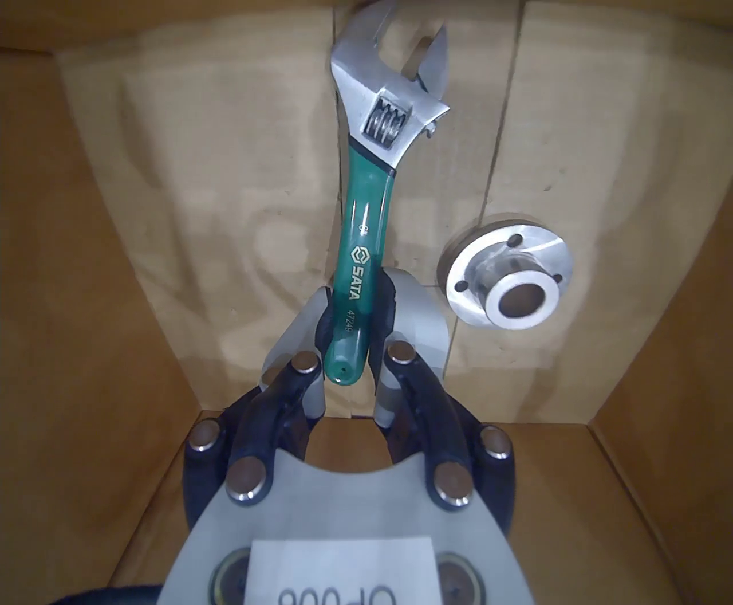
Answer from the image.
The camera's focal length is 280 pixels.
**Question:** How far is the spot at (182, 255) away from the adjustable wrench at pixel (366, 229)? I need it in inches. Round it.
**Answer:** 4 inches

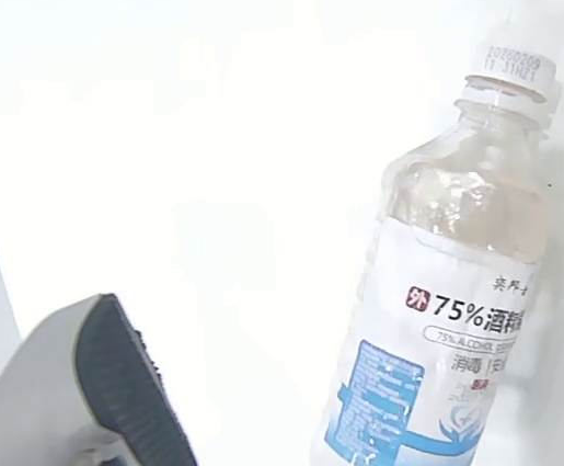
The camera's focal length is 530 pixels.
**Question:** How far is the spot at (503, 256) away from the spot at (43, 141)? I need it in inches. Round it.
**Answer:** 9 inches

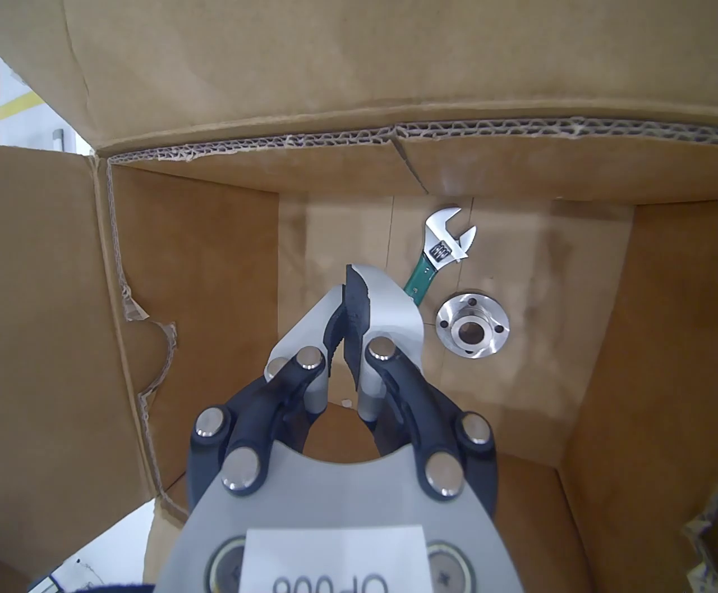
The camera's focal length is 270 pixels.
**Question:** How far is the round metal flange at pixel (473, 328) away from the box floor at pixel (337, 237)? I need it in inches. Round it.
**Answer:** 6 inches

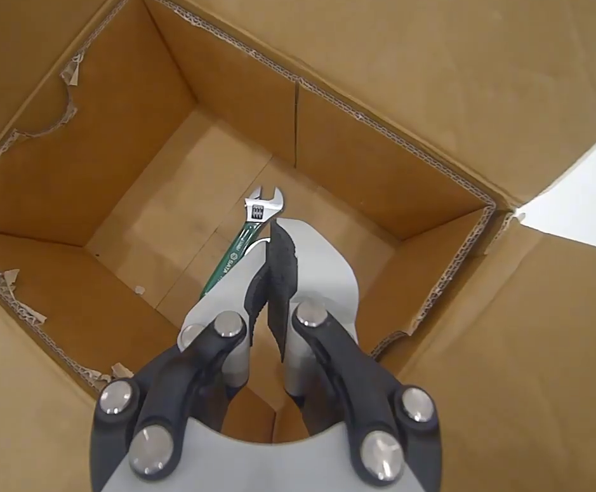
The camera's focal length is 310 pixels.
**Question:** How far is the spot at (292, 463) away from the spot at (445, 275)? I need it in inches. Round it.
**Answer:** 6 inches

